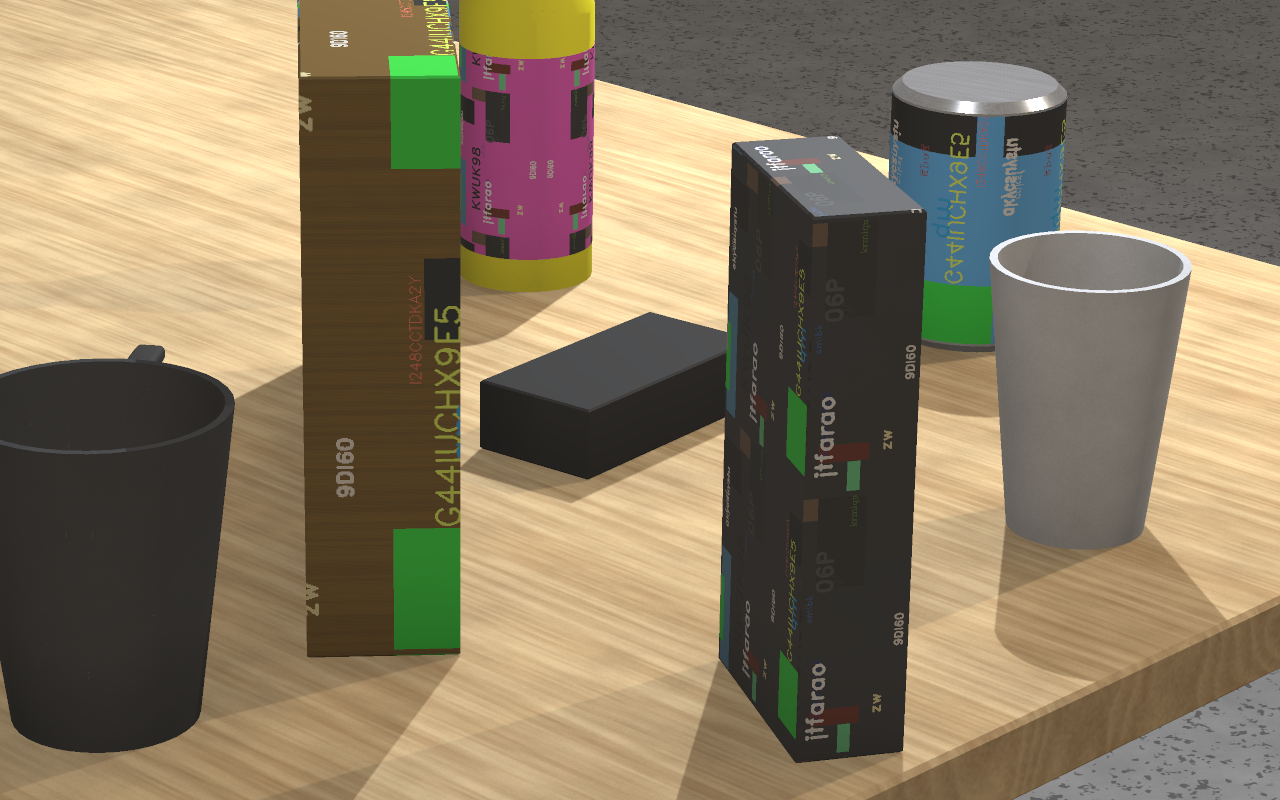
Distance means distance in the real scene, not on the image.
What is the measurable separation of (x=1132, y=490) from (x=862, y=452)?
234 mm

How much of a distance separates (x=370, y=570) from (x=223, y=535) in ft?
0.423

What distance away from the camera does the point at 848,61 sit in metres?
4.718

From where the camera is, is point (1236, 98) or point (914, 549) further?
point (1236, 98)

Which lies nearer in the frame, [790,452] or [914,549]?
[790,452]

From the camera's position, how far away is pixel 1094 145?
4383 millimetres

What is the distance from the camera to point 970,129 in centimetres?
157.0

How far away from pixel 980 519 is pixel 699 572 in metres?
0.121

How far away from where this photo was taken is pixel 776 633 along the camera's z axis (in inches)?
48.54

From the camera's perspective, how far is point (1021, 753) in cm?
126.4

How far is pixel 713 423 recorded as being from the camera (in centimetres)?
152.1

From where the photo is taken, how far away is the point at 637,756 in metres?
1.229

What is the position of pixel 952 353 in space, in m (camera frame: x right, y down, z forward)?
(0.133, -0.020, 1.605)

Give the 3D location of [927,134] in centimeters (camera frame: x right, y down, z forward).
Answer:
(12.0, -11.1, 157.9)

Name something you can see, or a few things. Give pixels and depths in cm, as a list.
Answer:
- cup (1083, 379): 137.1 cm

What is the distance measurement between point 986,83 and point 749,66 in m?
3.103

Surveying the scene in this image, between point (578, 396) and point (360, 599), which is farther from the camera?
point (578, 396)

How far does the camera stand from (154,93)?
1969 millimetres
